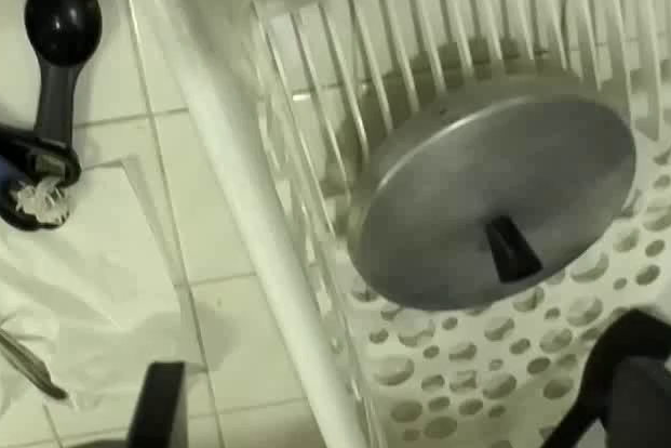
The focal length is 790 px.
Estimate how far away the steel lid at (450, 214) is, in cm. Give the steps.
Actual size ≈ 15.0 cm
Endpoints: (358, 272), (618, 111)
Size in pixels = √((618 - 358)² + (272 - 111)²) = 306 px
Depth = focal length · actual size / size in pixels = 790 · 15.0 / 306 = 38.7 cm
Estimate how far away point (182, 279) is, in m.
0.49
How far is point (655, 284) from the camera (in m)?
0.51
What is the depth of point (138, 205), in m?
0.45
